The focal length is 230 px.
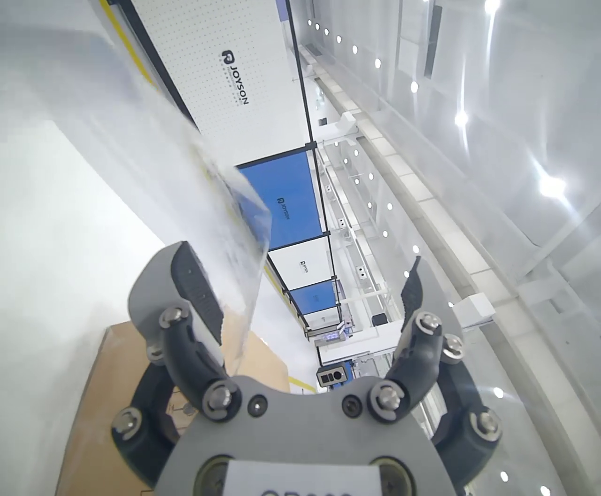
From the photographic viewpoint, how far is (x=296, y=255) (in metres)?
3.732

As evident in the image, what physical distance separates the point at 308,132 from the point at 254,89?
2.044 ft

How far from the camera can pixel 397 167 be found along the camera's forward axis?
6.175 m

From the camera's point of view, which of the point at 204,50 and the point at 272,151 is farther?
the point at 272,151

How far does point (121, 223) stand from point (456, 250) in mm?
5799

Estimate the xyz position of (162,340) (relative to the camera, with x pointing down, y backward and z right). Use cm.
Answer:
(3.0, -7.1, -4.6)

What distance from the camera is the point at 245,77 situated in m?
1.785

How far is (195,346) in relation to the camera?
0.072m

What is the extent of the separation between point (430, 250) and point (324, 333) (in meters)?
3.467

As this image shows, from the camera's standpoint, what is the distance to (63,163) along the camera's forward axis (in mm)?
277

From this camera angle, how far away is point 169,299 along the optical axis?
3.15 inches

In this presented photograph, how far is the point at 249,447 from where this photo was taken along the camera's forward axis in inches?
1.97

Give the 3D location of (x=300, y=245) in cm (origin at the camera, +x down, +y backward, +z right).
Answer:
(-3.8, -357.2, -7.4)

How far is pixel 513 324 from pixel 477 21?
5358 mm

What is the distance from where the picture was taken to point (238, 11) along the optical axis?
1.468 m

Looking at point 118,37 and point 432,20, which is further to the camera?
point 432,20

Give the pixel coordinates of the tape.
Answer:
(226, 226)

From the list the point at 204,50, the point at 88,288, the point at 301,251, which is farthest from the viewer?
the point at 301,251
